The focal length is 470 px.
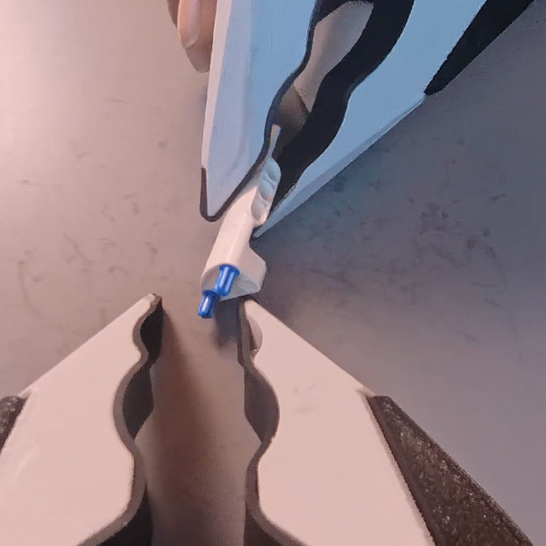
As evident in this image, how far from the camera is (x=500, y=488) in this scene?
0.155 meters

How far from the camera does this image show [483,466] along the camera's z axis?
0.156m

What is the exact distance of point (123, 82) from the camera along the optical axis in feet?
0.591

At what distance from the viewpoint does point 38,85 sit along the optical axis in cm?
17.2

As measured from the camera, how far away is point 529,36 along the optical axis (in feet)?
0.758

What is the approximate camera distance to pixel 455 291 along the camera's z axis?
179mm

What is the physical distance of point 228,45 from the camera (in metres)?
0.132
